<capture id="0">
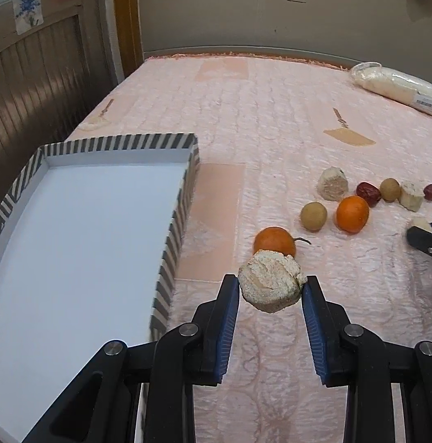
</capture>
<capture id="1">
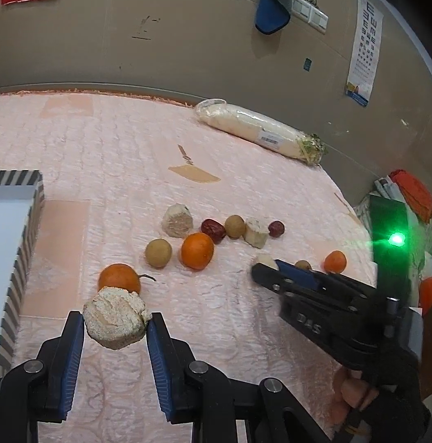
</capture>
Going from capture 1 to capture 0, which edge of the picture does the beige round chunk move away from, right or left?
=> left
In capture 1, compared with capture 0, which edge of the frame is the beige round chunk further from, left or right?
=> right
